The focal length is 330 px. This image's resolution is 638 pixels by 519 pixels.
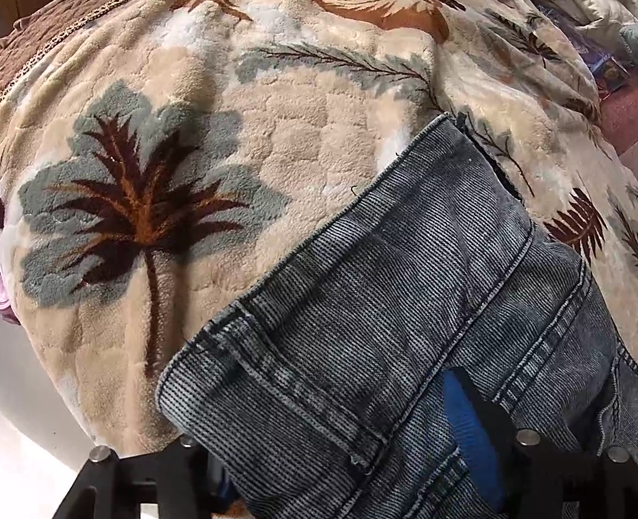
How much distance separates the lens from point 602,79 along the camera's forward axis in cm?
36.3

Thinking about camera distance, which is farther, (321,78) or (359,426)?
(321,78)

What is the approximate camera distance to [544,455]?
55 millimetres

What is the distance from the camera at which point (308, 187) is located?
15.1 centimetres

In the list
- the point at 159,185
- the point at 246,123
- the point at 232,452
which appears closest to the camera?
the point at 232,452

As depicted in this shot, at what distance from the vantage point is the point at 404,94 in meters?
0.190

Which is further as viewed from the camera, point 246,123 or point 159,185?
point 246,123

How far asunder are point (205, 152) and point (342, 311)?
3.96 inches

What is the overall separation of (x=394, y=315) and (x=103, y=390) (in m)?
0.120

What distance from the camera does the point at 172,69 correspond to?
0.496 ft

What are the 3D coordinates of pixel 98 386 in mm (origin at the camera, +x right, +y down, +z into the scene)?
(-94, 49, 108)

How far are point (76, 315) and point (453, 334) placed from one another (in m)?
0.151

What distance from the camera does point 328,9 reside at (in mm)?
228

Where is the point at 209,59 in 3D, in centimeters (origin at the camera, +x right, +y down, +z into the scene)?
(-6.7, -11.8, 16.3)

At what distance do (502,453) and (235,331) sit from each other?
0.256ft

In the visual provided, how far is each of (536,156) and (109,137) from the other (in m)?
0.300

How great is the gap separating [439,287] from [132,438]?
0.437ft

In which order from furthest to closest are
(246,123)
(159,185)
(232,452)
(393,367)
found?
(246,123), (159,185), (393,367), (232,452)

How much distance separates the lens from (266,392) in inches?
3.45

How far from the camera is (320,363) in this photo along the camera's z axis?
9.5 centimetres

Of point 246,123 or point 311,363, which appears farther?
point 246,123

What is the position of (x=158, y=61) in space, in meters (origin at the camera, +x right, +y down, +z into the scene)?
(-0.098, -0.119, 0.155)

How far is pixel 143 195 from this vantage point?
12.1cm
